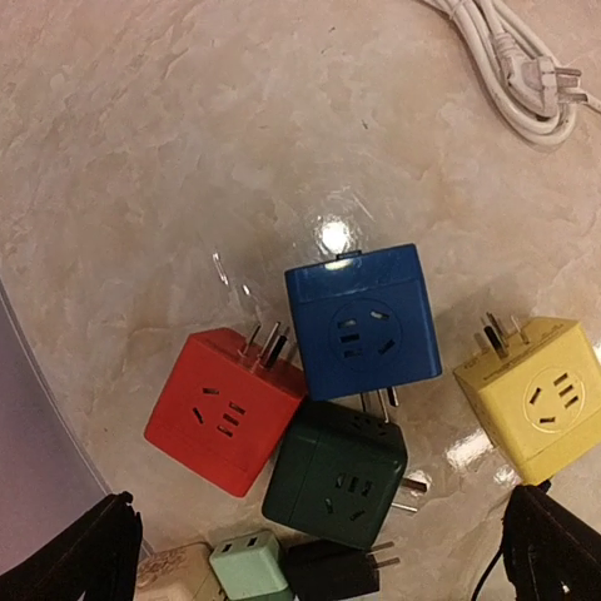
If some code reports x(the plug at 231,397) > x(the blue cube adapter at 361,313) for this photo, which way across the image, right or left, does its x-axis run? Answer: left
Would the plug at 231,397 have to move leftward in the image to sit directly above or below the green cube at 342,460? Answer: no
